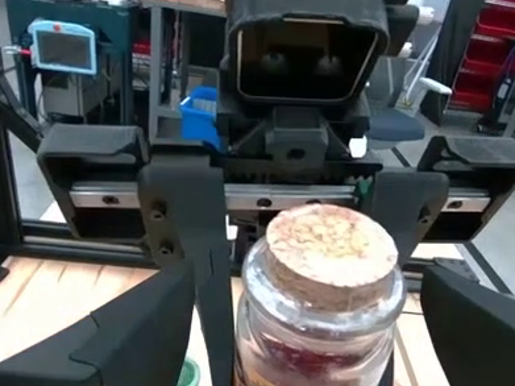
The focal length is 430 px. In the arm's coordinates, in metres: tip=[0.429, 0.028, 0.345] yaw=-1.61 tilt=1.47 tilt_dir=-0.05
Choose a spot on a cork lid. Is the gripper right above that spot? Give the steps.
Cork lid: at (331, 252)
Spot straight below the gripper: (311, 282)
Offset right in the picture ≈ 0.001 m
Offset up in the picture ≈ -0.006 m (as if seen from straight overhead; perspective puts the point's pixel above the landing spot)
Picture right, in the arm's axes = (cos(yaw), sin(yaw)) = (cos(-1.61), sin(-1.61)) = (-0.039, -0.999)
Picture up, in the arm's axes = (-sin(yaw), cos(yaw)) = (0.999, -0.039)
Move = offset right × picture right + offset up × picture up = 0.001 × (-0.039, -0.999) + (-0.006) × (0.999, -0.039) = (-0.006, -0.001) m
Target = tip + move = (0.429, 0.028) + (-0.006, -0.001) = (0.423, 0.027) m
Length of the move = √((-0.006)² + (-0.001)²) = 0.006 m
Lined up (within 0.02 m)? 0.006 < 0.02, so yes
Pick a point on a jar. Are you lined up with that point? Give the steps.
Jar: at (323, 298)
Spot straight below the gripper: (311, 282)
Offset right in the picture ≈ 0.000 m
Offset up in the picture ≈ -0.015 m
Picture right, in the arm's axes = (cos(yaw), sin(yaw)) = (cos(-1.61), sin(-1.61)) = (-0.039, -0.999)
Picture up, in the arm's axes = (-sin(yaw), cos(yaw)) = (0.999, -0.039)
Move = offset right × picture right + offset up × picture up = 0.000 × (-0.039, -0.999) + (-0.015) × (0.999, -0.039) = (-0.015, 0.001) m
Target = tip + move = (0.429, 0.028) + (-0.015, 0.001) = (0.414, 0.029) m
Length of the move = √((-0.015)² + 0.001²) = 0.015 m
Lined up (within 0.02 m)? 0.015 < 0.02, so yes
